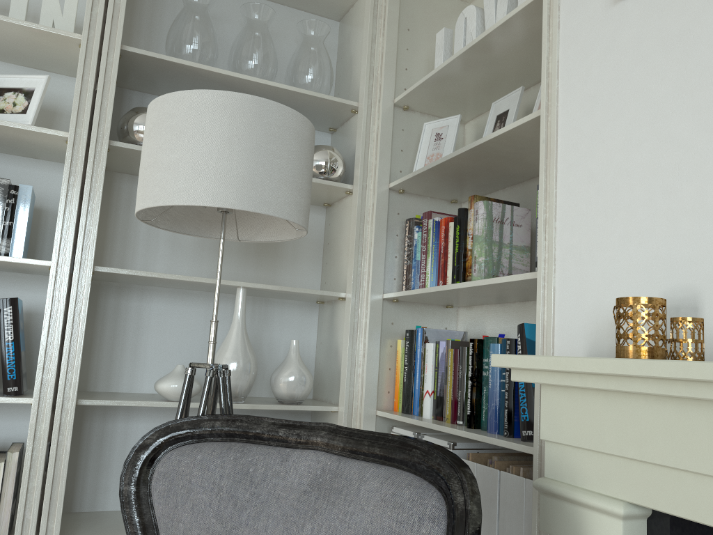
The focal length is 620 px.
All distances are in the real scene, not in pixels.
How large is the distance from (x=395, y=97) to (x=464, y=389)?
45.3 inches

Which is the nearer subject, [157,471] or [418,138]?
[157,471]

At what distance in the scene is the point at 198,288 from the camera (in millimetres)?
2286

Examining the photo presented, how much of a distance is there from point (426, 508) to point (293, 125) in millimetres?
909

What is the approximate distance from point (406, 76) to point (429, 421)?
4.26 ft

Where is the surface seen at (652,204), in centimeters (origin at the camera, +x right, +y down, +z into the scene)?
(55, -12, 114)

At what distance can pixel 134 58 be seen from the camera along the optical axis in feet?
6.82

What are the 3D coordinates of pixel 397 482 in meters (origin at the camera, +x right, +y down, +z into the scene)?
(0.07, 0.37, 1.06)

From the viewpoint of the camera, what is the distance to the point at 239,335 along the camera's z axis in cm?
210

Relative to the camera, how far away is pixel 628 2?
1.25 m

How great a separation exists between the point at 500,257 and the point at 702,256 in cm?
84

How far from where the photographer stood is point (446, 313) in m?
2.34

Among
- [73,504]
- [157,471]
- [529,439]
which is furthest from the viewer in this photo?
[73,504]

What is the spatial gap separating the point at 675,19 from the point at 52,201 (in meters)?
1.98

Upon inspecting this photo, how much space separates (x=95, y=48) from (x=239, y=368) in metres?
1.12

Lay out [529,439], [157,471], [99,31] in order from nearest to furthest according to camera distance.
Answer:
[157,471], [529,439], [99,31]

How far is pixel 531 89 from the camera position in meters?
2.11

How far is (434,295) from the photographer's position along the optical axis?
1986mm

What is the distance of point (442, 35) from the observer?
7.17 feet

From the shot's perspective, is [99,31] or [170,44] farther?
[170,44]

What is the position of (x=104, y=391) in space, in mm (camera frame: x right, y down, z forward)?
(-897, 439, 2195)

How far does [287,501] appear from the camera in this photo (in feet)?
3.80
